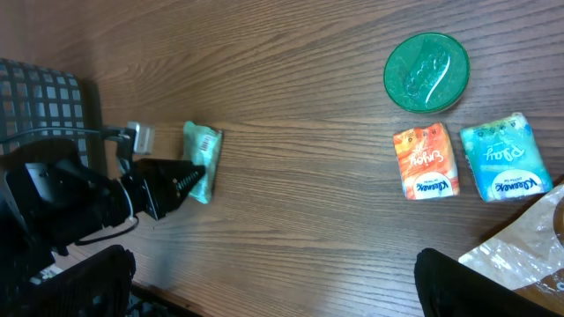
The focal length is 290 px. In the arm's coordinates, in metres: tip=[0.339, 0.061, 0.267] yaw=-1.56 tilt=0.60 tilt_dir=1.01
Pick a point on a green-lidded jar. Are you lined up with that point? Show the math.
Green-lidded jar: at (427, 64)
Going straight down, the gripper lands at: (398, 162)
Error right in the picture ≈ 0.030 m
Error up in the picture ≈ 0.094 m
Picture right, in the arm's axes = (cos(yaw), sin(yaw)) = (cos(-1.56), sin(-1.56)) = (0.011, -1.000)
Picture up, in the arm's axes = (-sin(yaw), cos(yaw)) = (1.000, 0.011)
Move = error right × picture right + error up × picture up = 0.030 × (0.011, -1.000) + 0.094 × (1.000, 0.011) = (0.094, -0.029) m
Goal = tip + move = (0.339, 0.061) + (0.094, -0.029) = (0.433, 0.032) m
Distance to move = √(0.094² + (-0.029)²) = 0.098 m
Lined up (within 0.02 m)? 0.098 ≥ 0.02, so no
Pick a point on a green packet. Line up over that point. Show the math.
Green packet: at (203, 139)
Going straight down, the gripper lands at: (398, 162)
Error right in the picture ≈ -0.298 m
Error up in the picture ≈ 0.018 m
Picture right, in the arm's axes = (cos(yaw), sin(yaw)) = (cos(-1.56), sin(-1.56)) = (0.011, -1.000)
Picture up, in the arm's axes = (-sin(yaw), cos(yaw)) = (1.000, 0.011)
Move = error right × picture right + error up × picture up = -0.298 × (0.011, -1.000) + 0.018 × (1.000, 0.011) = (0.015, 0.298) m
Goal = tip + move = (0.339, 0.061) + (0.015, 0.298) = (0.354, 0.359) m
Distance to move = √(0.015² + 0.298²) = 0.298 m
Lined up before moving (within 0.02 m)? 0.298 ≥ 0.02, so no
